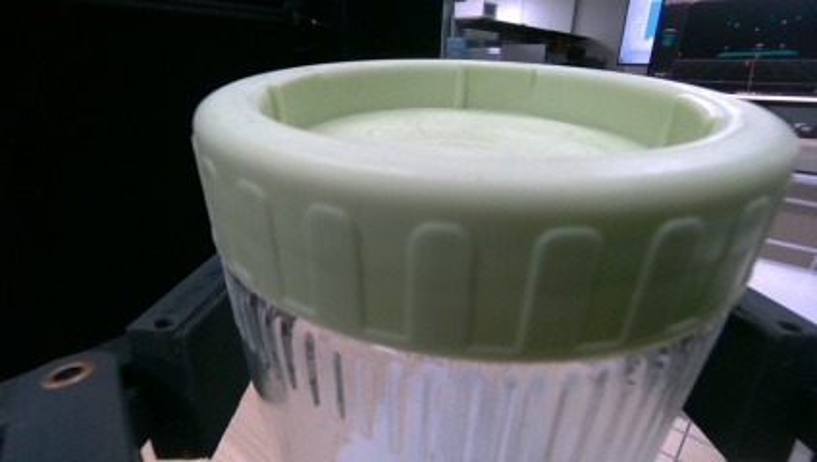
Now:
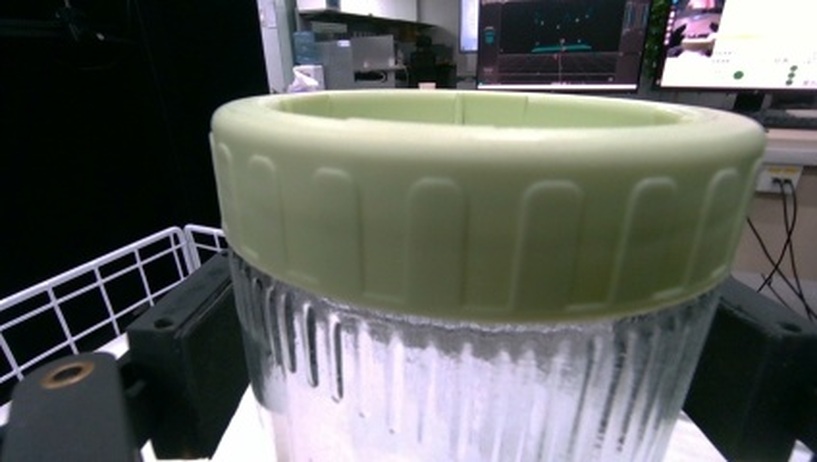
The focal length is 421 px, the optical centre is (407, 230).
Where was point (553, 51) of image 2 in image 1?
[746, 56]
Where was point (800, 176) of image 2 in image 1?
out of view
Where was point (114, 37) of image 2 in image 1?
[322, 22]
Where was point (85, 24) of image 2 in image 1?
[304, 11]
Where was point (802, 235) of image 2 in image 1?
out of view
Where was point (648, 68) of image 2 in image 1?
out of view
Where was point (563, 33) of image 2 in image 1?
[762, 37]
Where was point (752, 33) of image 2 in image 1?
out of view
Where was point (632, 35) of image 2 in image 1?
out of view
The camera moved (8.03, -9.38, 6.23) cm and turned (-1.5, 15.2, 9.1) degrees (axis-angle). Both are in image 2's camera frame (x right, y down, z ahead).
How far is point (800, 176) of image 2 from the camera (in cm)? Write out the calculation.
Match in image 1: out of view, so can't triangulate
Depth by eye: about 113.3 cm
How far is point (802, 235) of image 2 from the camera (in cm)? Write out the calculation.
Match in image 1: out of view, so can't triangulate
Depth by eye: about 117.1 cm
